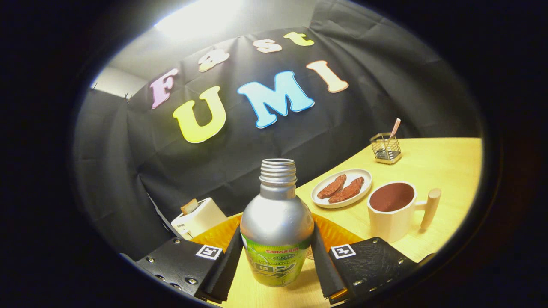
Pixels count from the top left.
The cream toaster located at (198,217) appears at a camera distance of 28.9 centimetres.
From the camera, the surface at (213,100) is more distant than the orange coaster located at (334,233) by 50.5 centimetres.
As far as I can tell, the silver bottle located at (276,222) is 9.0 centimetres from the camera.
In terms of distance to the camera, between the surface at (242,235) and the surface at (220,100) the larger belongs to the surface at (220,100).
The surface at (224,118) appears at a camera distance of 60.1 centimetres.
